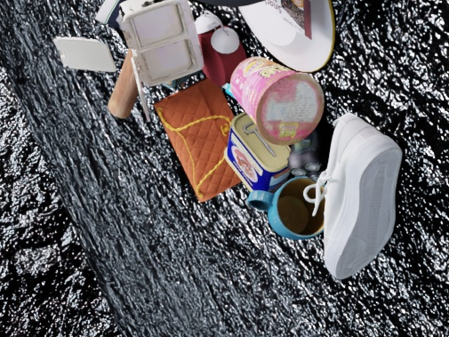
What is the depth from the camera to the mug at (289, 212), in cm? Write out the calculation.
Opposite edges: (255, 208), (324, 208)
Physical size parallel to the image plane ≈ 9.8 cm
Size in the image = 324 − 255 = 69 px
Focal length ≈ 820 px
Depth = focal length × physical size / size in the image = 820 × 9.8 / 69 = 116.5 cm
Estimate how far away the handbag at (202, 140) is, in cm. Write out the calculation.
Opposite edges: (183, 89), (230, 188)
Physical size parallel to the image plane ≈ 17.5 cm
Size in the image = √((230 − 183)² + (188 − 89)²) = 110 px
Depth = focal length × physical size / size in the image = 820 × 17.5 / 110 = 130.5 cm
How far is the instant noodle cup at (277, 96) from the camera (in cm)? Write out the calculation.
Opposite edges: (231, 93), (324, 93)
Physical size parallel to the image plane ≈ 12.1 cm
Size in the image = 324 − 231 = 93 px
Depth = focal length × physical size / size in the image = 820 × 12.1 / 93 = 106.7 cm
